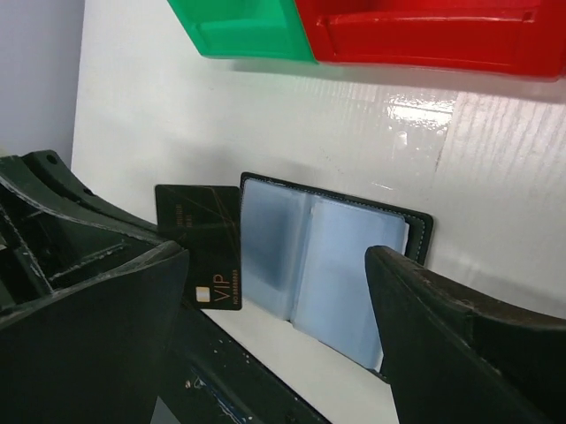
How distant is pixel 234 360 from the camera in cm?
30.8

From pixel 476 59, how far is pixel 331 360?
199 millimetres

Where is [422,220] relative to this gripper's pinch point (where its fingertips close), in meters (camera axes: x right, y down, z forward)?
(0.081, -0.012, 0.044)

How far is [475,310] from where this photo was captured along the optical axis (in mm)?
76

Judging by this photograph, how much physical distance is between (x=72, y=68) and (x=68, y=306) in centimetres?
66.0

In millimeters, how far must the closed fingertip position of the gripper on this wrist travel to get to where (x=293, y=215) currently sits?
104

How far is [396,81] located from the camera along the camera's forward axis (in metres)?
0.206

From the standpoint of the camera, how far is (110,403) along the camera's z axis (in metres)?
0.086

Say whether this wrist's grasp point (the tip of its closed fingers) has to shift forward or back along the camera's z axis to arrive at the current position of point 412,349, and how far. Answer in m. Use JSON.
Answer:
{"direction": "back", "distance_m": 0.051}

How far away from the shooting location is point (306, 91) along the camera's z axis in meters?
0.251

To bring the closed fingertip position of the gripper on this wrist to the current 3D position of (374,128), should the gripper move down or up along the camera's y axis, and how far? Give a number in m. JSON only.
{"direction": "up", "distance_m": 0.069}

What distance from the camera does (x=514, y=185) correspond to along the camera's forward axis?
0.549 feet

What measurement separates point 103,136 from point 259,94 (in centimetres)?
31.7

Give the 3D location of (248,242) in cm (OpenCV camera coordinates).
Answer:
(-2.6, 2.7, 28.1)

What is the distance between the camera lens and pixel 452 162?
7.33 inches

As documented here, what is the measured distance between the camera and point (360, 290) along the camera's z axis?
215 mm

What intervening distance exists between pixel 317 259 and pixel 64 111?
1.926ft

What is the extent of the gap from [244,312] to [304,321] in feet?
0.242

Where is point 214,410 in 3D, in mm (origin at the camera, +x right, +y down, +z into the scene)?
(-63, 192, 328)

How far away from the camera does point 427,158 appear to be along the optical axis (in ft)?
0.639

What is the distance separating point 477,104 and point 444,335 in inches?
5.64

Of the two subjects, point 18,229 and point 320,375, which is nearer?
point 18,229

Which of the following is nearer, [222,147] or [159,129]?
[222,147]

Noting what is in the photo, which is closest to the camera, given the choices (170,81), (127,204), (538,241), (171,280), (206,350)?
(171,280)

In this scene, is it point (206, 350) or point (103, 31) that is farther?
point (103, 31)

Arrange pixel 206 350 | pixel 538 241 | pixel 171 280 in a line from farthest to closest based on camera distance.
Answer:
pixel 206 350
pixel 538 241
pixel 171 280

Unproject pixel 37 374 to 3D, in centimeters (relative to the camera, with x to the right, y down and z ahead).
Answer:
(-4.2, 2.9, 6.0)
